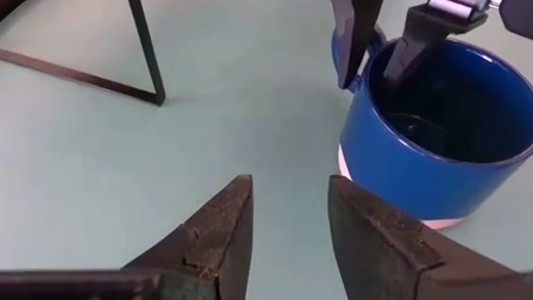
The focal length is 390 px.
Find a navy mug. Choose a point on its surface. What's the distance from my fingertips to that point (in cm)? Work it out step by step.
Where the fingertips would meet: pixel (292, 191), depth ~ 11.0 cm
Navy mug: pixel (439, 137), depth ~ 26.2 cm
Forward = object depth - fingertip depth = 26.2 - 11.0 = 15.2 cm
Right of the fingertips ~ 11.4 cm
Down from the fingertips ~ -1.0 cm
Distance = sqrt(forward**2 + right**2 + down**2) = sqrt(15.2**2 + 11.4**2 + (-1.0)**2) = 19.0 cm
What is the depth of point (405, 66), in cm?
22.0
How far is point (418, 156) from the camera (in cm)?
19.3
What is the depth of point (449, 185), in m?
0.197
